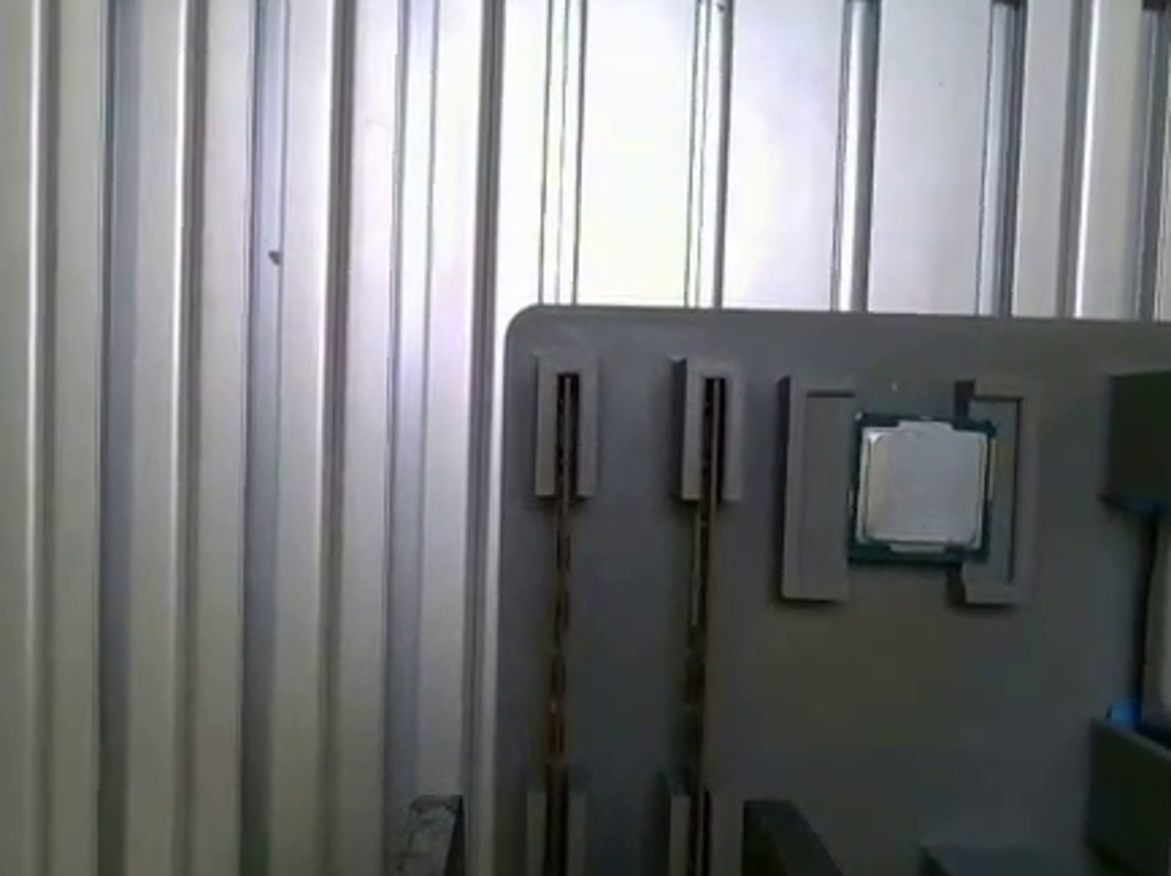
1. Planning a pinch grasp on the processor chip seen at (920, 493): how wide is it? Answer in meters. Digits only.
0.034
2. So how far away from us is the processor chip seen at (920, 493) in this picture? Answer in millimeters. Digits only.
271
